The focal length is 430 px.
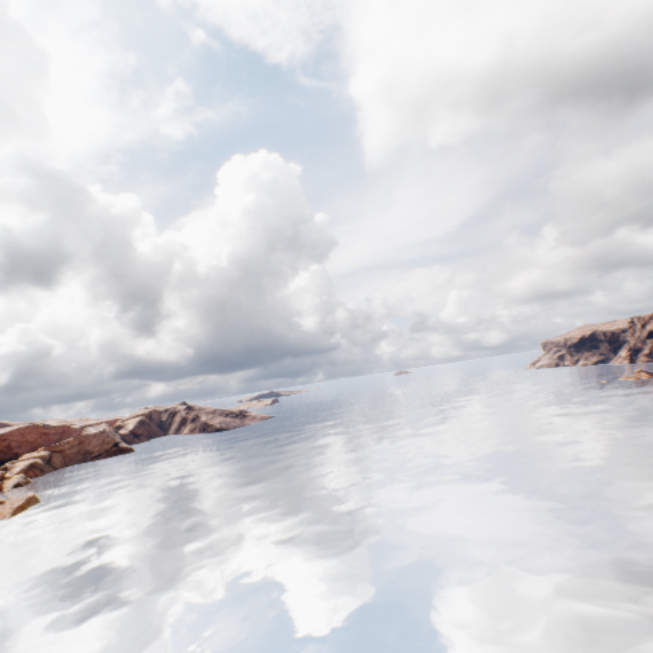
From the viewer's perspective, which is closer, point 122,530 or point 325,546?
point 325,546

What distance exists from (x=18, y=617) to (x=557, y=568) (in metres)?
35.8

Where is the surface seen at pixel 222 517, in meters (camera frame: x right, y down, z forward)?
(-11.16, 20.60, 43.08)

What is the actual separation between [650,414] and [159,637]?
234ft

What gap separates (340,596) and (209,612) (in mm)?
8259

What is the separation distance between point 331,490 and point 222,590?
22155 millimetres

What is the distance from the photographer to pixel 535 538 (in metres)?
29.6

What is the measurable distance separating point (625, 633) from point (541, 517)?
47.2 ft

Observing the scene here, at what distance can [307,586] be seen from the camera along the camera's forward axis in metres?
26.4

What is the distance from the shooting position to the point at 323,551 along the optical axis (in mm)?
31401

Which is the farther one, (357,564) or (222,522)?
(222,522)

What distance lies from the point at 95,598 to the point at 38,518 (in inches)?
1343

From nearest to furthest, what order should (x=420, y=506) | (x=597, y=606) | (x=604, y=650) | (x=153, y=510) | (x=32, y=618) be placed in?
(x=604, y=650) → (x=597, y=606) → (x=32, y=618) → (x=420, y=506) → (x=153, y=510)

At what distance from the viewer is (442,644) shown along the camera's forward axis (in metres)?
19.5

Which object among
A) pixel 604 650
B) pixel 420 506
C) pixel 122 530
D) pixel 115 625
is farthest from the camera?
pixel 122 530

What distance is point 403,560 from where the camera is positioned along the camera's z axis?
94.0 ft

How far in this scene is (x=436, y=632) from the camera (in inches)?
806

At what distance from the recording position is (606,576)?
78.6 ft

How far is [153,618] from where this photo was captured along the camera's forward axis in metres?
24.4

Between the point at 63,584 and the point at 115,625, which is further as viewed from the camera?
the point at 63,584

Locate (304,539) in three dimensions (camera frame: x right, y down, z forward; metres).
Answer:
(-1.93, 18.10, 34.25)

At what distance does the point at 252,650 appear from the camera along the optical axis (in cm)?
2035

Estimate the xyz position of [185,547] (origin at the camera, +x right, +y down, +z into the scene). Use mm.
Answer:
(-12710, 20032, 35584)
